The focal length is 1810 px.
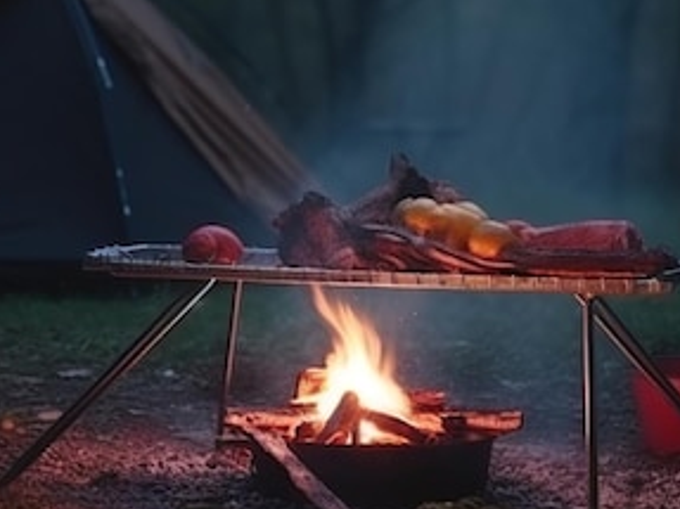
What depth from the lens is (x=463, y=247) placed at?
5.41 m

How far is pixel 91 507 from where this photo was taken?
18.4 feet

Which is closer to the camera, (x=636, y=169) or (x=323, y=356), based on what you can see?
(x=323, y=356)

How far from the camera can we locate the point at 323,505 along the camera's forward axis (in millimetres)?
5370

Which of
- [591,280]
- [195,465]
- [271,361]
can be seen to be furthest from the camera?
[271,361]

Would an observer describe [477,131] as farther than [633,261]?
Yes

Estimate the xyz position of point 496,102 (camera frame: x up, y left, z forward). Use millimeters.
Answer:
(2753, -2838, 32788)

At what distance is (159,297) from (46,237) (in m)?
0.75

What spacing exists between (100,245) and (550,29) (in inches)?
823

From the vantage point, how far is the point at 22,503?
5577mm

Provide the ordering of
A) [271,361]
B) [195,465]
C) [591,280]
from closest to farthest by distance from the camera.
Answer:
[591,280] < [195,465] < [271,361]

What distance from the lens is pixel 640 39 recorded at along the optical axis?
33.0m

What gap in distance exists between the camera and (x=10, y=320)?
9327mm

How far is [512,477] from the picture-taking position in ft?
20.3

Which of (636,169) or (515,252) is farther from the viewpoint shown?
(636,169)

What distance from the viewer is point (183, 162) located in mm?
10845

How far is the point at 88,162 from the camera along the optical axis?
10407mm

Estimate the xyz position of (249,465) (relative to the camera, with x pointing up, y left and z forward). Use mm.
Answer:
(-733, 314, 6319)

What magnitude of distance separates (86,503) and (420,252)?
4.42 feet

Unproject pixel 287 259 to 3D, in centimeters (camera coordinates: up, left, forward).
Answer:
(-1, 16, 554)

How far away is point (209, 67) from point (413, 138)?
8960mm

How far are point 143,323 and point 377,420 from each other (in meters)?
3.85

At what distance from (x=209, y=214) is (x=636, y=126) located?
862 inches
